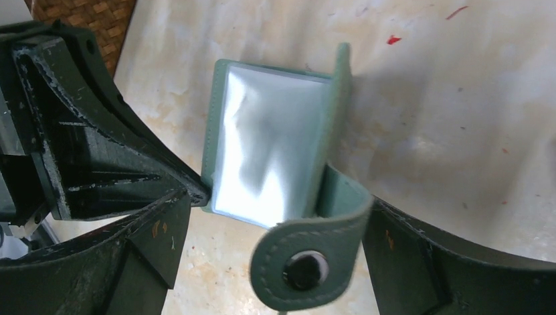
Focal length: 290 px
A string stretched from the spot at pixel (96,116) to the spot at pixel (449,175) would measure 17.8 centimetres.
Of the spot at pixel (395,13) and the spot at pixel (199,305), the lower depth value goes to the spot at pixel (395,13).
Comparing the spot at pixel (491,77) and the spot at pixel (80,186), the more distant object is the spot at pixel (80,186).
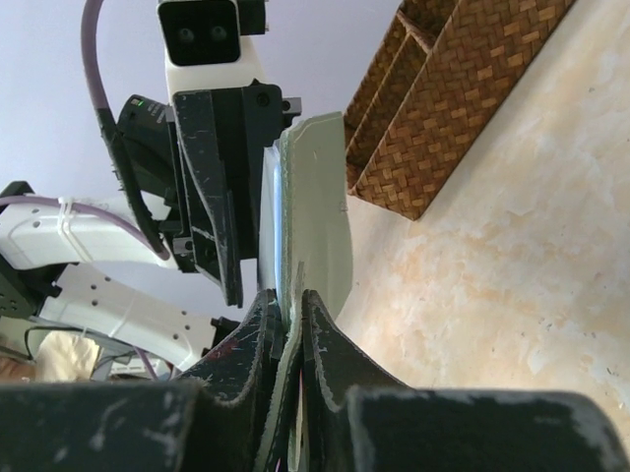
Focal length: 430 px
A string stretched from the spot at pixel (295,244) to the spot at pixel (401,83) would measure 35.8 centimetres.
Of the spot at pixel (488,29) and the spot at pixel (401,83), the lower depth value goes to the spot at pixel (488,29).
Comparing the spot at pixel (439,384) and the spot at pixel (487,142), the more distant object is the spot at pixel (487,142).
